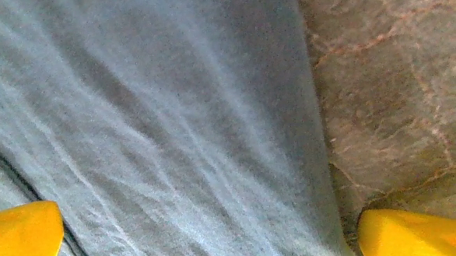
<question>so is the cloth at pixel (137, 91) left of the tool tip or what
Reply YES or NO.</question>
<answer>YES</answer>
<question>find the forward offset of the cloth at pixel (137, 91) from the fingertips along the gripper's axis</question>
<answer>0.016 m</answer>
